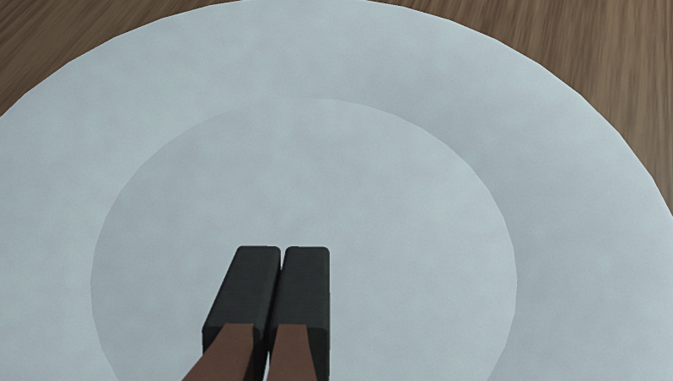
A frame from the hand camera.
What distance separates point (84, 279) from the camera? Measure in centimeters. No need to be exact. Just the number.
20
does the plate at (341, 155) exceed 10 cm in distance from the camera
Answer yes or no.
Yes.
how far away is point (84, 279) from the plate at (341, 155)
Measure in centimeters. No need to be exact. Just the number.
10
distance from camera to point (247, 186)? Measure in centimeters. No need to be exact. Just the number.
22
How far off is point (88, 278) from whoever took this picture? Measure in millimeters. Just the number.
198
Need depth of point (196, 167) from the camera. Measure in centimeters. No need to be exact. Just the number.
23
